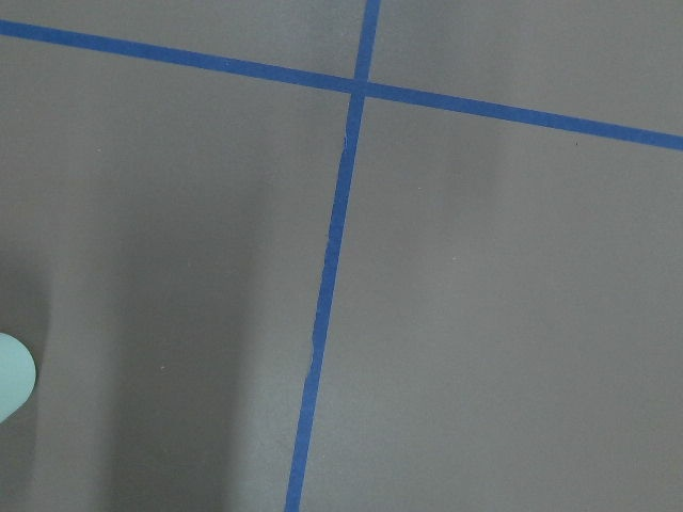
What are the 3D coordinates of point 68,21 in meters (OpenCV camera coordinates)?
(-0.188, -0.160, 0.337)

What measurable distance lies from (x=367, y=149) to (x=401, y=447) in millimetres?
216

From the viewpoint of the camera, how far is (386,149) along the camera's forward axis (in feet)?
1.150

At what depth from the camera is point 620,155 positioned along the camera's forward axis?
36.0 centimetres

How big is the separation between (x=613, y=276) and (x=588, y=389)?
0.085m

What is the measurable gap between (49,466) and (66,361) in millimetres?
75

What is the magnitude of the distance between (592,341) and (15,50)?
1.500 ft

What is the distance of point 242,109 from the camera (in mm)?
345

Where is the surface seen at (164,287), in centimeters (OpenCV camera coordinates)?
(-12.3, 2.3, 34.4)

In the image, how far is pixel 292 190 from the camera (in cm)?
34.7

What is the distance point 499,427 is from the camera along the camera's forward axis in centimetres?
35.9

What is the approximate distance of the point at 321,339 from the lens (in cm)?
35.1

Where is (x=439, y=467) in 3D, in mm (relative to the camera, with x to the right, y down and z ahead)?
(71, 155, 357)

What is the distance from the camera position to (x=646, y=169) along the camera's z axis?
1.183ft

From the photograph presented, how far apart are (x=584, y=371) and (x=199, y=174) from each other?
12.32 inches

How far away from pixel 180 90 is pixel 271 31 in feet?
0.248

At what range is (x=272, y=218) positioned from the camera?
0.347 m

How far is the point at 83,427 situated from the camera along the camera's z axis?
13.48 inches

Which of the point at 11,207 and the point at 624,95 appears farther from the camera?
the point at 624,95
